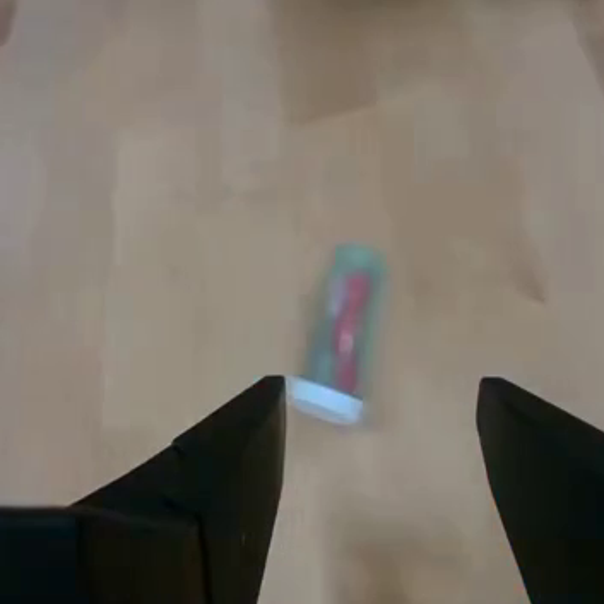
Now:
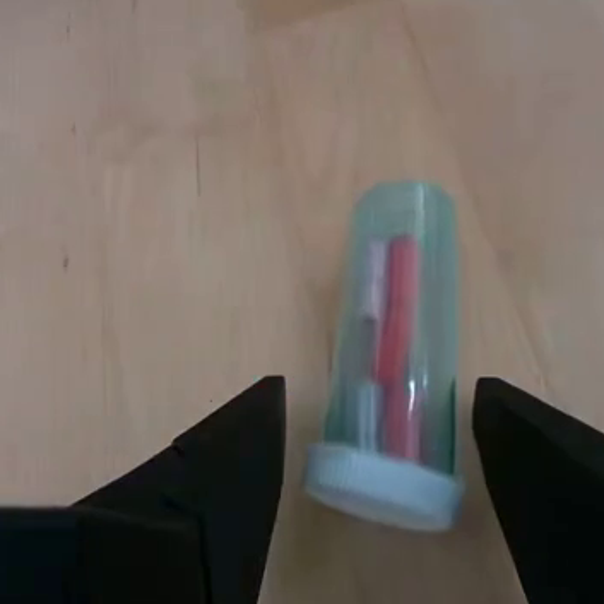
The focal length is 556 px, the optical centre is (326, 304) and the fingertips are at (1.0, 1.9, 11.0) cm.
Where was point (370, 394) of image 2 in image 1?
[327, 359]
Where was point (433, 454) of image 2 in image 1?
[355, 388]
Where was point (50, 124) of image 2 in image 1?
[165, 182]
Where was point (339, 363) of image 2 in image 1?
[312, 342]
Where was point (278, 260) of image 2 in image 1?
[288, 282]
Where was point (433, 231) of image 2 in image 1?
[367, 271]
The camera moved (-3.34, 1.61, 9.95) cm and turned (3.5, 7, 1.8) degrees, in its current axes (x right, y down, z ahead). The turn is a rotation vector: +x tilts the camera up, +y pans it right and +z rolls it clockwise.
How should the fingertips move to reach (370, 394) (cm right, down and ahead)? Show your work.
Same point in image 1: (327, 359)
Lens distortion: small
Corrected for the turn = (327, 359) rotated by (-3.5, -7, -1.8) degrees = (261, 395)
Parallax in x = 261 - 370 = -109 px
Pixels from centre = 261 - 326 = -65 px
Depth = (focal length * move right - pixels from centre * move ahead) / parallax = (556 * (-3.34) - (-65) * 9.95) / (-109) = (-1857.04 - (-646.75)) / (-109) = -1210.29 / (-109) = 11.1 cm
Right of the camera = (x - centre x) * depth / focal length = (370 - 326) * 11.1 / 556 = 0.9 cm
Down from the camera = (y - centre y) * depth / focal length = (394 - 304) * 11.1 / 556 = 1.8 cm
Offset = (right, down, depth) - fingertips = (0.9, 1.8, 11.1) - (1.0, 1.9, 11.0) = (-0.1, -0.1, 0.1) cm
Between the fingers? yes
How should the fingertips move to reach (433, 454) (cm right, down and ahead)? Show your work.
Same point in image 1: (355, 388)
Lens distortion: small
Corrected for the turn = (355, 388) rotated by (-3.5, -7, -1.8) degrees = (290, 423)
Parallax in x = 290 - 433 = -143 px
Pixels from centre = 290 - 326 = -36 px
Depth = (focal length * move right - pixels from centre * move ahead) / parallax = (556 * (-3.34) - (-36) * 9.95) / (-143) = (-1857.04 - (-358.2)) / (-143) = -1498.84 / (-143) = 10.5 cm
Right of the camera = (x - centre x) * depth / focal length = (433 - 326) * 10.5 / 556 = 2.0 cm
Down from the camera = (y - centre y) * depth / focal length = (454 - 304) * 10.5 / 556 = 2.8 cm
Offset = (right, down, depth) - fingertips = (2.0, 2.8, 10.5) - (1.0, 1.9, 11.0) = (1.0, 0.9, -0.5) cm
Between the fingers? yes
